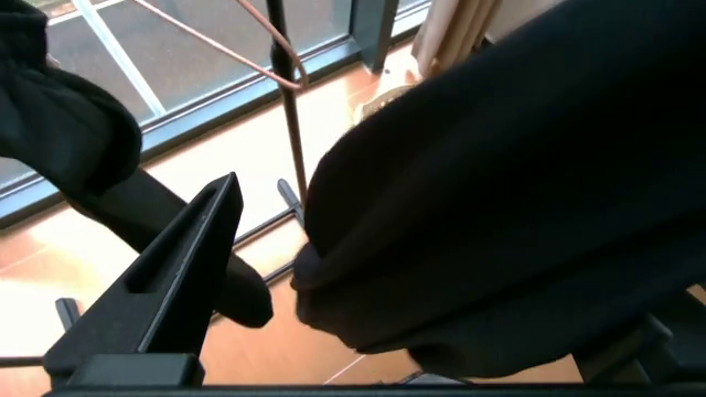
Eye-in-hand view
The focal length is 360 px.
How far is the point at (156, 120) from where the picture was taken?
Roughly 4.3 ft.
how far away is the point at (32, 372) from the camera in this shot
Roughly 3.3 ft.
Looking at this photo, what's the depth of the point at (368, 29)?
Roughly 4.5 ft.
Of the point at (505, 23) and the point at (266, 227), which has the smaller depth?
The point at (266, 227).
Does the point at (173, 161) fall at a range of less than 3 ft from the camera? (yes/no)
No.
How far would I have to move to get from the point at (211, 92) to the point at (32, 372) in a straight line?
Roughly 3.4 ft.
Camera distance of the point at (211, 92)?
Roughly 4.5 ft.
